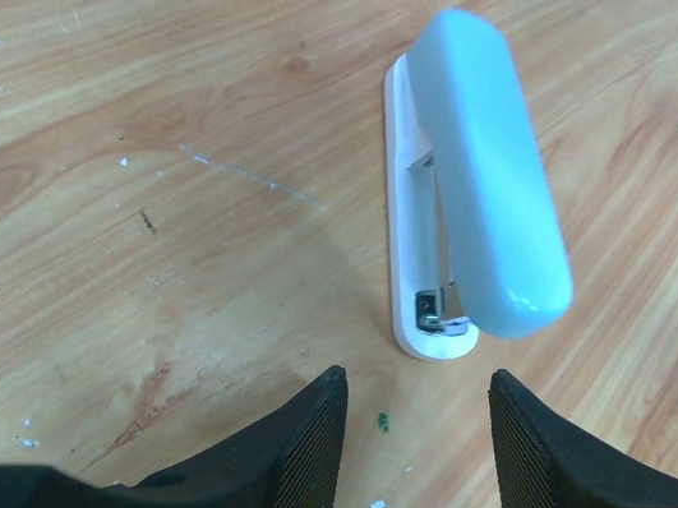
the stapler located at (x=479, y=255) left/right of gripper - Right.
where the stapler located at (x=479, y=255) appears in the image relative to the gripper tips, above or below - Above.
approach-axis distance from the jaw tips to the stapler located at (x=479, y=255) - 2 centimeters.
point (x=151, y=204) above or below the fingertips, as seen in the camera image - Above.
